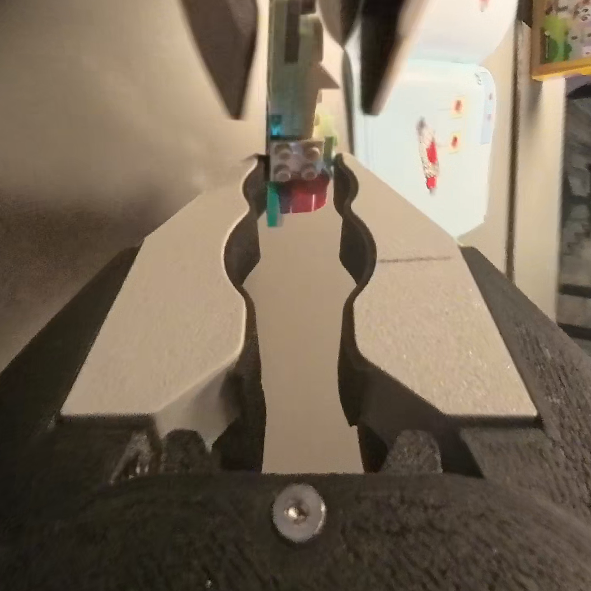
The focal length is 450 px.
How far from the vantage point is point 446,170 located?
303 millimetres

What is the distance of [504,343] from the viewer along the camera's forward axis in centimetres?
7.7

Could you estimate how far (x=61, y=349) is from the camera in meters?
0.078

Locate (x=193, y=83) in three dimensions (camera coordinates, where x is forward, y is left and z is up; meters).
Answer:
(0.156, 0.038, 0.081)

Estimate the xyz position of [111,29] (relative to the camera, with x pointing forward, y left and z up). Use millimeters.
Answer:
(132, 60, 87)

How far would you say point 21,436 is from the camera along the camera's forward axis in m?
0.068

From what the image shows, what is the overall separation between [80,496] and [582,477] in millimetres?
62

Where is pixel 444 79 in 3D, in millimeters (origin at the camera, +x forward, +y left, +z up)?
(274, -100, 145)

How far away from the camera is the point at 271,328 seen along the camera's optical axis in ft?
0.689

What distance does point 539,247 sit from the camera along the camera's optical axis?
1.585ft

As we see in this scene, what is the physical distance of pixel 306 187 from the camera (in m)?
0.133

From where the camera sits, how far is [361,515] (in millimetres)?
56

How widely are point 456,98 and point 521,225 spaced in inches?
7.77

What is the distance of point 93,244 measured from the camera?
0.476ft
